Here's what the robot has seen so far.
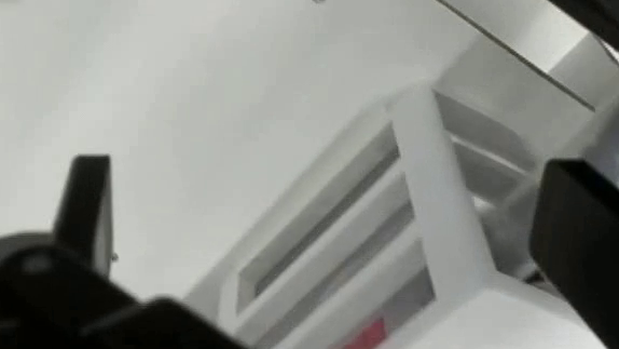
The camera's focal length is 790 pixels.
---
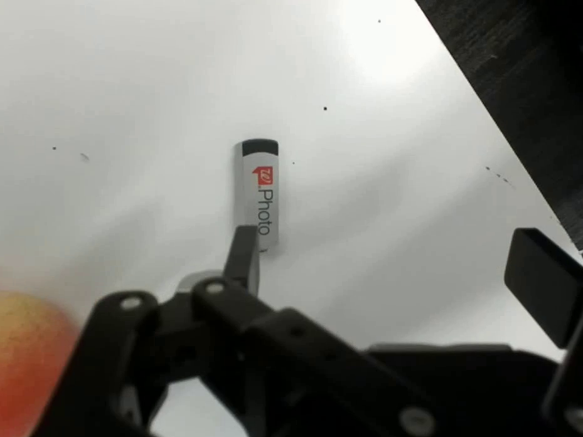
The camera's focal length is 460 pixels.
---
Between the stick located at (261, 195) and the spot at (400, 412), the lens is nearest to the spot at (400, 412).
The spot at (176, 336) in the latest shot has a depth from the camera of 4.4 inches.
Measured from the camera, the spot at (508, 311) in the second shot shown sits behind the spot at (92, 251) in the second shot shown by 1.5 inches.
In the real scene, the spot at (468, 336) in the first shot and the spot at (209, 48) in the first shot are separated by 8.3 inches, point to point.
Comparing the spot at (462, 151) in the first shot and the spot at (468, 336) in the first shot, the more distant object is the spot at (462, 151) in the first shot.
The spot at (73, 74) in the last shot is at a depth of 7.9 inches.
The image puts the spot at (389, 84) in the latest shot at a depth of 8.5 inches.
